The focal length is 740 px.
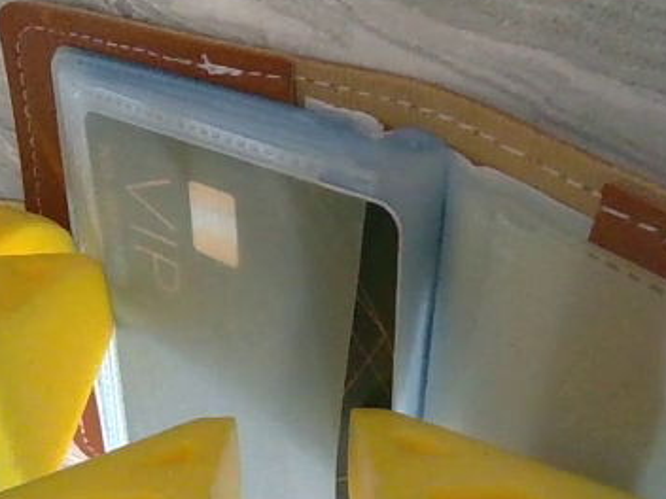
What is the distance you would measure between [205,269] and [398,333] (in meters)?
0.030

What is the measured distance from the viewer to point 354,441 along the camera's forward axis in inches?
3.61

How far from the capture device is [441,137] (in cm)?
8.7

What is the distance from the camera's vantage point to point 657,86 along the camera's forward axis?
0.075m

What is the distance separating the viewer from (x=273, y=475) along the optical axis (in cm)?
11.1

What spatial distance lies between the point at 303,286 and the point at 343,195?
0.048 feet

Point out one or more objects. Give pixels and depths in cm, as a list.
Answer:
- dark card (377,320): 8.8 cm
- grey card (227,339): 10.5 cm

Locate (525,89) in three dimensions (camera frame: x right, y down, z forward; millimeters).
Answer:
(21, -18, 82)

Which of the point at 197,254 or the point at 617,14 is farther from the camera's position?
the point at 197,254

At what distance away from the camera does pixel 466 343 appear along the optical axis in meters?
0.090

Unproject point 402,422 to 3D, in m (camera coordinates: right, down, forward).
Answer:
(0.008, 0.020, 0.089)

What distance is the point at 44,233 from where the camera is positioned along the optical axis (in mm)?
127

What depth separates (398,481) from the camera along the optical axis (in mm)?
75

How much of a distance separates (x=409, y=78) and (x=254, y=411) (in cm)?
5.2

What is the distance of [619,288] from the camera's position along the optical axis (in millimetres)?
77

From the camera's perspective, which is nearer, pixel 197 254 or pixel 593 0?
pixel 593 0

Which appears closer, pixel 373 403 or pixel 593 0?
pixel 593 0

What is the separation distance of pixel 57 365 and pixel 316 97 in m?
0.053
